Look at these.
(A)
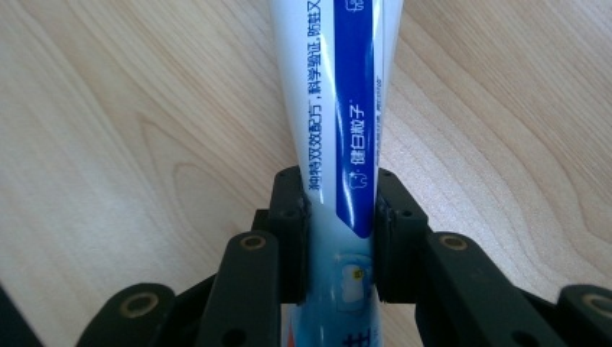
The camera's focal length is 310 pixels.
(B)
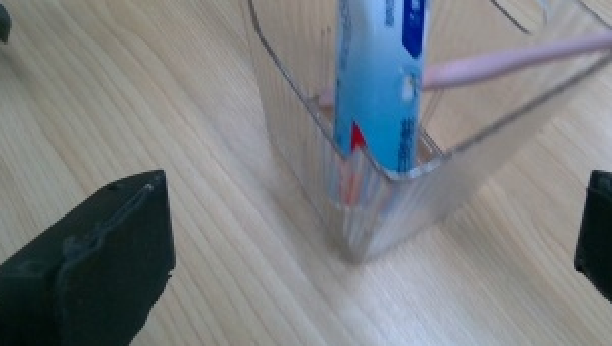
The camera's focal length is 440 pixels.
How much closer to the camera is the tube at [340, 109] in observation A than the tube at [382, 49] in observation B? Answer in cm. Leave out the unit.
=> 8.6
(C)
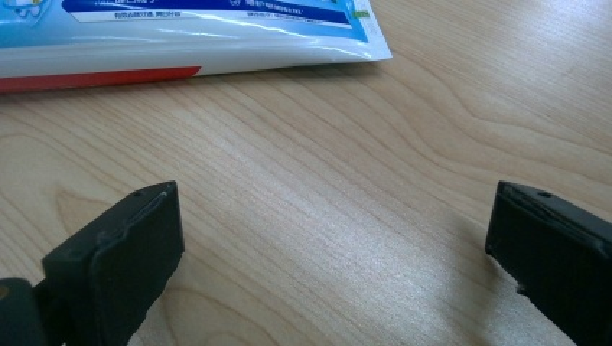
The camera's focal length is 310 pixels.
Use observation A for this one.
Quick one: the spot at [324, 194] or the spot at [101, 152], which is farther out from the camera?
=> spot at [101, 152]
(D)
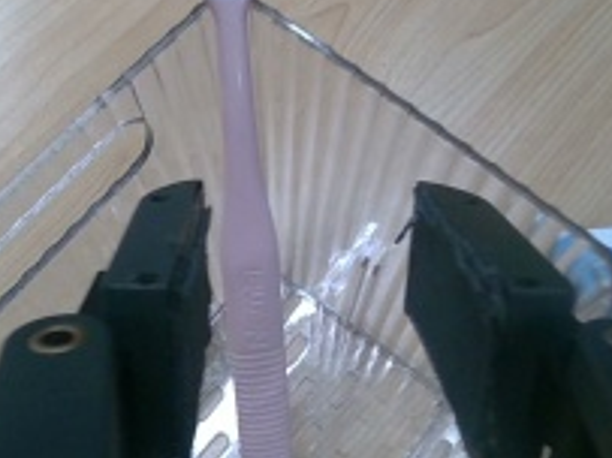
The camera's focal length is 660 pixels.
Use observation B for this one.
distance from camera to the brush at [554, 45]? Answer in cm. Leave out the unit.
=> 16.4
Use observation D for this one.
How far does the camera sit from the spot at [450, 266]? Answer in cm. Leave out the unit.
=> 9.2
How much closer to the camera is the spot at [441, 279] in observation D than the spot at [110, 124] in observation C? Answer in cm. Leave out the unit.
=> 3.3
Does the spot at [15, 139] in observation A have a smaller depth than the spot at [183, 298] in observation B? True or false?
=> True
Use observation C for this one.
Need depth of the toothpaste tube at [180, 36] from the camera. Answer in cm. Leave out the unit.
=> 11.9
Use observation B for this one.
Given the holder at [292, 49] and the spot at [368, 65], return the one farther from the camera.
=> holder at [292, 49]
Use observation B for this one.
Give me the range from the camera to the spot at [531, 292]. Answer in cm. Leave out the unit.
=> 21.0
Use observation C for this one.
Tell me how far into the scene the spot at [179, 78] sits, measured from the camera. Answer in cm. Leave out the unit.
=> 13.3
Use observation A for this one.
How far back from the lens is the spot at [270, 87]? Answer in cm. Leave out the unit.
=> 15.2
